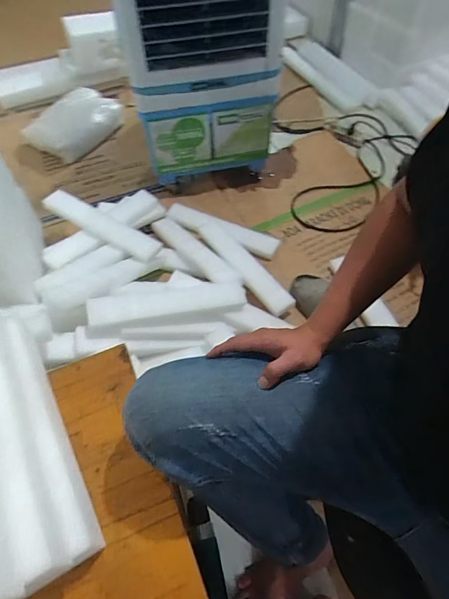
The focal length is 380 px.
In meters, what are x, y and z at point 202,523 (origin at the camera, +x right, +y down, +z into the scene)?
(-0.041, 0.419, 0.716)

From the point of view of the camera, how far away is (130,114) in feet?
5.903

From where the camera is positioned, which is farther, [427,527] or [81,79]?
[81,79]

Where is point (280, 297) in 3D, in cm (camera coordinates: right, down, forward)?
(17.4, -0.6, 118.5)

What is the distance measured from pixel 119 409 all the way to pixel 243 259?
73.1 cm

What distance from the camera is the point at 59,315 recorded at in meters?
0.959

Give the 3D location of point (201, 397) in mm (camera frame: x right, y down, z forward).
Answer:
(-30, 128, 499)

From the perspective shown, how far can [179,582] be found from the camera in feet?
1.796

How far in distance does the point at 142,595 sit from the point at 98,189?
4.424ft

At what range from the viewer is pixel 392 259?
0.537 meters

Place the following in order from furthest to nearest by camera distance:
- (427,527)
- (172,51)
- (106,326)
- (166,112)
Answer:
(166,112) → (172,51) → (106,326) → (427,527)

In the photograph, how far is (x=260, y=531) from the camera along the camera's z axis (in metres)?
0.656

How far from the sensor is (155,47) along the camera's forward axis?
105.5 centimetres

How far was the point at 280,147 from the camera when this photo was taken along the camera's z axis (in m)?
1.679

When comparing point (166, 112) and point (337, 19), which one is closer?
point (166, 112)

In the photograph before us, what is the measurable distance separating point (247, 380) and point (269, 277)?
76.0 cm

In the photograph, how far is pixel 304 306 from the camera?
115.2cm

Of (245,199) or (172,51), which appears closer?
(172,51)

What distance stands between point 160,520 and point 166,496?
0.111ft

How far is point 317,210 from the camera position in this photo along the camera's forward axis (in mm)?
1445

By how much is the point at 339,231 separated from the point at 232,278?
18.16 inches

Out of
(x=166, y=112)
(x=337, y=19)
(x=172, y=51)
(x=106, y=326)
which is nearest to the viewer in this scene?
(x=106, y=326)

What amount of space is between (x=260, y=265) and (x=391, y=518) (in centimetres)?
89.5
